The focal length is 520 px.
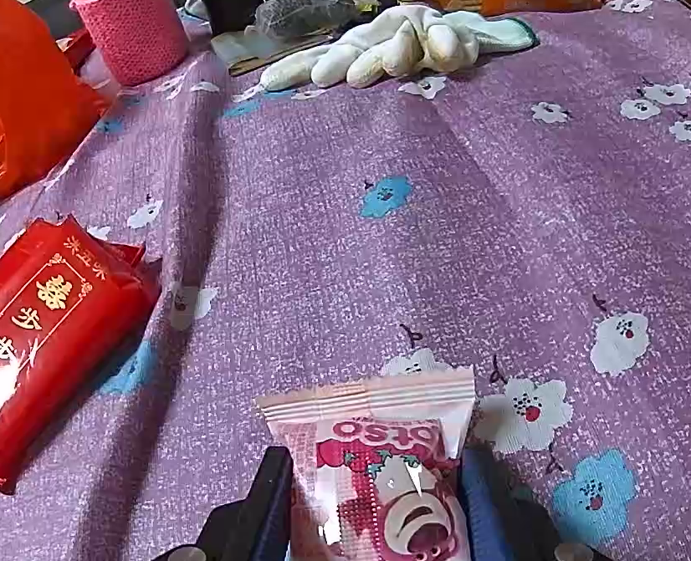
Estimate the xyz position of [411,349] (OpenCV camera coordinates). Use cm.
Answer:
(2.0, 2.1, 15.2)

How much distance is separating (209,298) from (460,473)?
0.391 ft

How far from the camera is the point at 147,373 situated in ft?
0.527

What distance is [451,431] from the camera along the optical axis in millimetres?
114

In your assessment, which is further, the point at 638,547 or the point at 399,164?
the point at 399,164

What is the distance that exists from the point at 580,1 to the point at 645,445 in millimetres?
343

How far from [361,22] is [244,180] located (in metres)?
0.210

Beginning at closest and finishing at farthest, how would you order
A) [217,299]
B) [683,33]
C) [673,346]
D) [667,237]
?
[673,346]
[667,237]
[217,299]
[683,33]

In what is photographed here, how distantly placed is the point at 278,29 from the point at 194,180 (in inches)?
7.52

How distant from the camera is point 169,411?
157 mm

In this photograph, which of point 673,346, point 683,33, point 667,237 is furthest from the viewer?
point 683,33

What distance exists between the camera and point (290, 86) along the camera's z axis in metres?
0.308

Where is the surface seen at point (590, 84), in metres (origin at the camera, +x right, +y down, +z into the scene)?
(0.126, -0.106, 0.235)

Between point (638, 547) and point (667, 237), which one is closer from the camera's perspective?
point (638, 547)

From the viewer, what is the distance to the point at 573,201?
7.02 inches

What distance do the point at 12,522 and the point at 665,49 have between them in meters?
0.395

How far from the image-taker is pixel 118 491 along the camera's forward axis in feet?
0.442

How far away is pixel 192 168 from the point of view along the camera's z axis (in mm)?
238

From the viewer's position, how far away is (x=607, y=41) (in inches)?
10.46

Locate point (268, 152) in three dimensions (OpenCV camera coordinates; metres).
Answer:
(-0.039, -0.065, 0.253)

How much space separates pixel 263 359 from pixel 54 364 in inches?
3.12

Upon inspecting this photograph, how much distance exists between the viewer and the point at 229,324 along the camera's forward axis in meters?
0.179

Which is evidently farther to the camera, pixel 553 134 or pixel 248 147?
pixel 248 147
